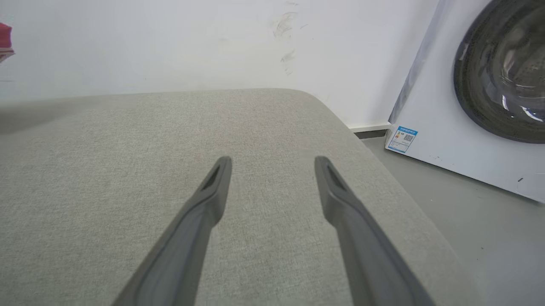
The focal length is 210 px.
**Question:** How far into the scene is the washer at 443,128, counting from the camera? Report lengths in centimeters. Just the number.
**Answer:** 74

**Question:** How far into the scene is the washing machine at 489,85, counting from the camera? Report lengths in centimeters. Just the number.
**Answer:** 61

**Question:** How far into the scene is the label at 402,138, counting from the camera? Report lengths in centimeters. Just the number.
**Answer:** 83

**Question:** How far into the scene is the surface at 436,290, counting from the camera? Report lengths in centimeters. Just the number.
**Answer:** 18

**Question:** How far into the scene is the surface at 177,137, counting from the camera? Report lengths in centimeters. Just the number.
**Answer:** 30

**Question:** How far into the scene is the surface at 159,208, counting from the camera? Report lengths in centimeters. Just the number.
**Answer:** 21

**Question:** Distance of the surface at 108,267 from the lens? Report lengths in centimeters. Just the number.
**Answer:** 16

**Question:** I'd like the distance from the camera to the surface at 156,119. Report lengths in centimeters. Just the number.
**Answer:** 34

